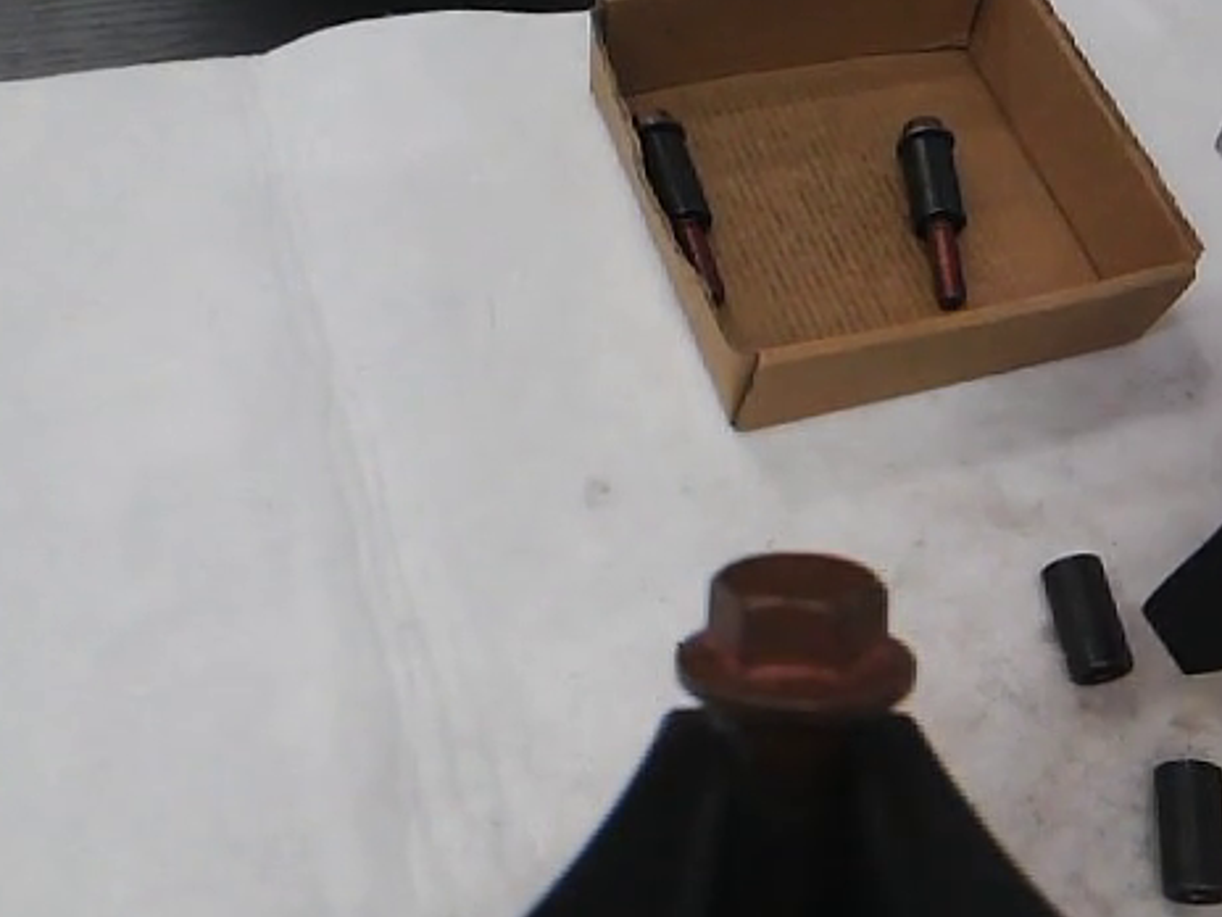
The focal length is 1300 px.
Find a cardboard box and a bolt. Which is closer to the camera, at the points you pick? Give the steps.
Cardboard box: pixel (1075, 133), depth: about 45.4 cm
Bolt: pixel (799, 636), depth: about 10.5 cm
Comparison: 10.5 < 45.4
Closer to the camera: bolt
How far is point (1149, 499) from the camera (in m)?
0.407
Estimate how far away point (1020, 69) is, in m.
0.476
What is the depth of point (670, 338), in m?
0.408
